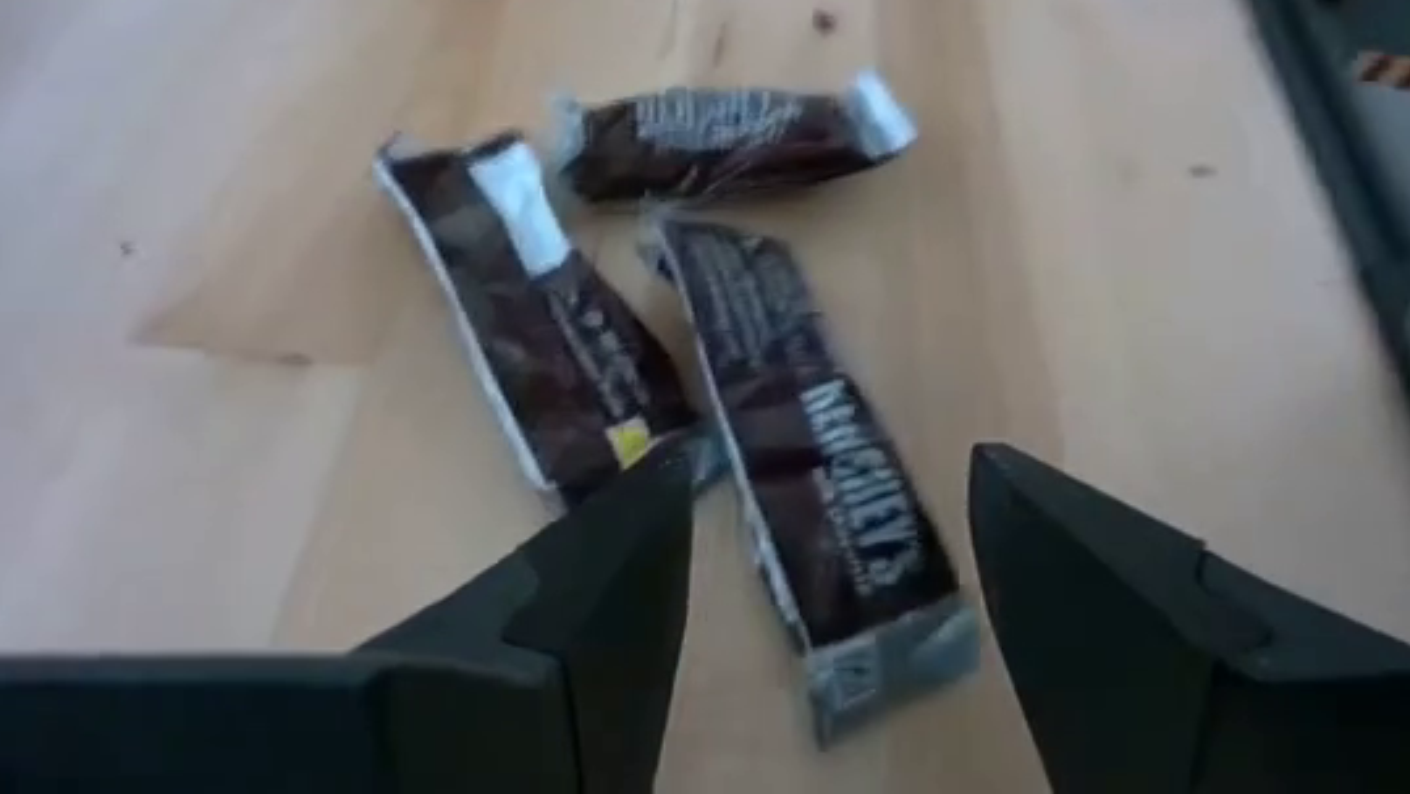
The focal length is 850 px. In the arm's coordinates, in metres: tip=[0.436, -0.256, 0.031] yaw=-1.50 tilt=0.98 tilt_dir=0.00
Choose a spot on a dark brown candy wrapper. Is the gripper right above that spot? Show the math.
Dark brown candy wrapper: at (572, 362)
Spot straight below the gripper: (819, 517)
Error right in the image ≈ -0.038 m
Error up in the image ≈ 0.028 m
Image right, in the arm's axes = (cos(yaw), sin(yaw)) = (cos(-1.50), sin(-1.50)) = (0.071, -0.997)
Image up, in the arm's axes = (-sin(yaw), cos(yaw)) = (0.997, 0.071)
Move = error right × image right + error up × image up = -0.038 × (0.071, -0.997) + 0.028 × (0.997, 0.071) = (0.025, 0.040) m
Goal = tip + move = (0.436, -0.256) + (0.025, 0.040) = (0.461, -0.216) m
Length of the move = √(0.025² + 0.040²) = 0.047 m
Lined up (within 0.02 m)? 0.047 ≥ 0.02, so no
